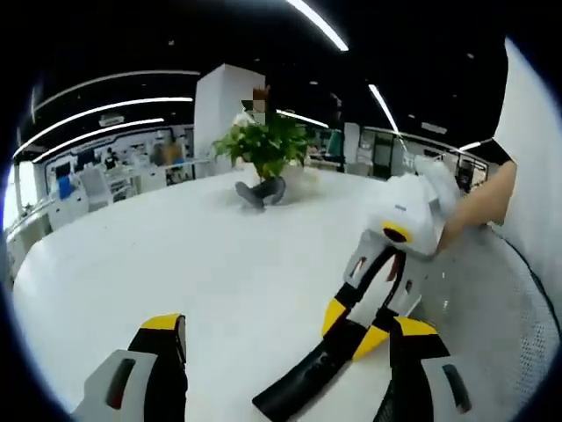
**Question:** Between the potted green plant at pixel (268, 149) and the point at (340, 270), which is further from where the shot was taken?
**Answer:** The potted green plant at pixel (268, 149).

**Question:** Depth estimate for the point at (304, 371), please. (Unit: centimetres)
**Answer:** That's 14.5 cm.

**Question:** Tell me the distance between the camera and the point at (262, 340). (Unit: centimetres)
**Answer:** It's about 18.6 cm away.

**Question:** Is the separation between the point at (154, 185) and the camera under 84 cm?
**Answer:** no

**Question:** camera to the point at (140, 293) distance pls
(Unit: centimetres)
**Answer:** That's 21.3 cm.

